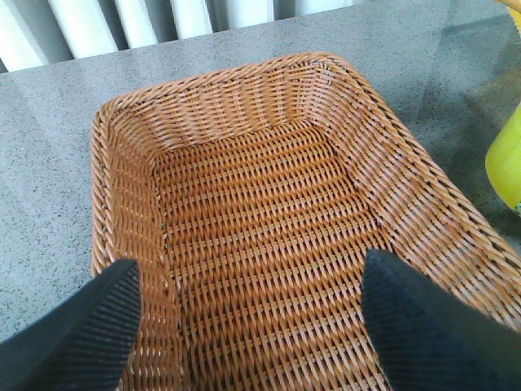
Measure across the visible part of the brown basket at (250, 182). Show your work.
Actual span ≈ 26.0 cm
Opposite edges: (94, 221), (485, 221)
Span in the image = 485 - 94 = 391 px
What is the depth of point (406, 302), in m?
0.088
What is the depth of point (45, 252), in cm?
34.5
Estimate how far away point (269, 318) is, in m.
0.284
